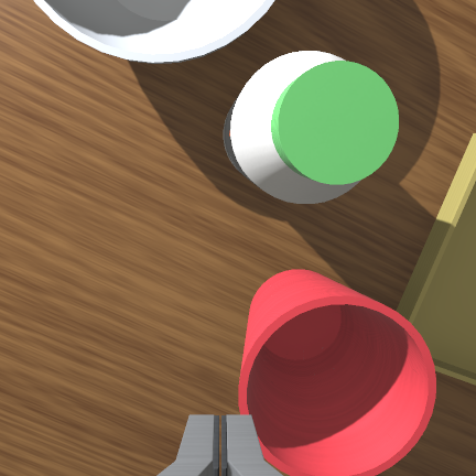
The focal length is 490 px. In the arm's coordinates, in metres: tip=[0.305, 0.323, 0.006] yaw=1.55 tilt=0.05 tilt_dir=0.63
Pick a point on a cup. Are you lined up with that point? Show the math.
Cup: at (333, 378)
Going straight down, the gripper lands at: (214, 317)
Gap right in the image ~ 0.054 m
Gap up in the image ~ -0.021 m
Image right, in the arm's axes = (cos(yaw), sin(yaw)) = (cos(1.55), sin(1.55)) = (0.021, 1.000)
Image up, in the arm's axes = (-sin(yaw), cos(yaw)) = (-1.000, 0.021)
Move = gap right * image right + gap up * image up = 0.054 * (0.021, 1.000) + (-0.021) * (-1.000, 0.021) = (0.022, 0.054) m
Goal = tip + move = (0.305, 0.323) + (0.022, 0.054) = (0.327, 0.377) m
Length of the move = sqrt(0.022**2 + 0.054**2) = 0.058 m
Lined up (within 0.02 m)? 0.058 >= 0.02, so no
